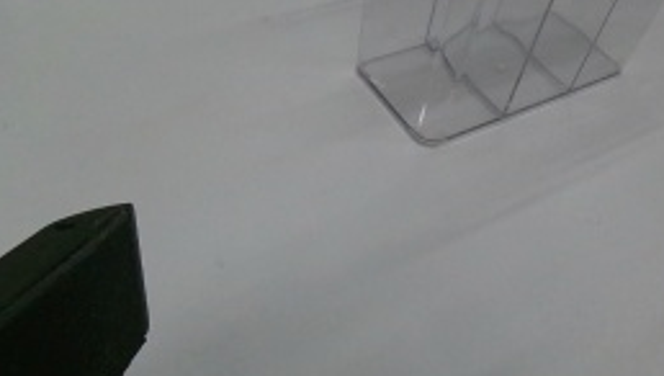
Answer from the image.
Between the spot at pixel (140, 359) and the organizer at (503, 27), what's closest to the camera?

The spot at pixel (140, 359).

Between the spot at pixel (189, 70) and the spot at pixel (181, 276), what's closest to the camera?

The spot at pixel (181, 276).

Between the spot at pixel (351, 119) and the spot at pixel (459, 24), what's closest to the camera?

The spot at pixel (459, 24).

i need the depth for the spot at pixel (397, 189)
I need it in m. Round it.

0.22 metres.

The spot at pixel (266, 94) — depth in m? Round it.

0.25 metres.

